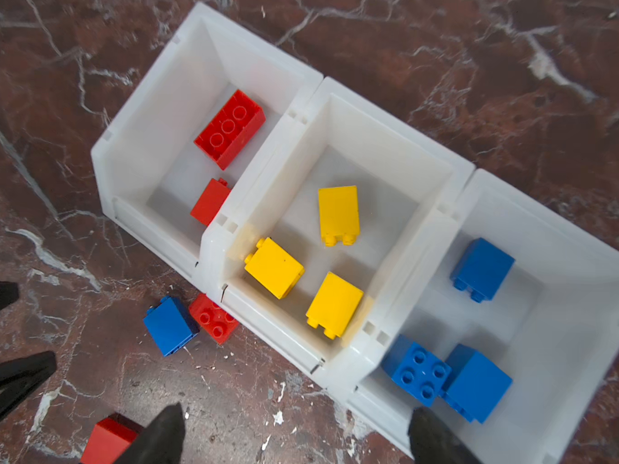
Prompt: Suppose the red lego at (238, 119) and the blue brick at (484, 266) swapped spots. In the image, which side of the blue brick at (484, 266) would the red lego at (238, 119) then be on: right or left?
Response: right

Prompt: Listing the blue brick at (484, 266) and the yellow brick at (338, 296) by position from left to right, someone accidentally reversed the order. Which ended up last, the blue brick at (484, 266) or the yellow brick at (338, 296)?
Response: the yellow brick

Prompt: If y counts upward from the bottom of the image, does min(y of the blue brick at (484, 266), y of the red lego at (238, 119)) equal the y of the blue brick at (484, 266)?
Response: yes

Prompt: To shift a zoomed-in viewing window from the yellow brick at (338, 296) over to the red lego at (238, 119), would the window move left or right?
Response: left

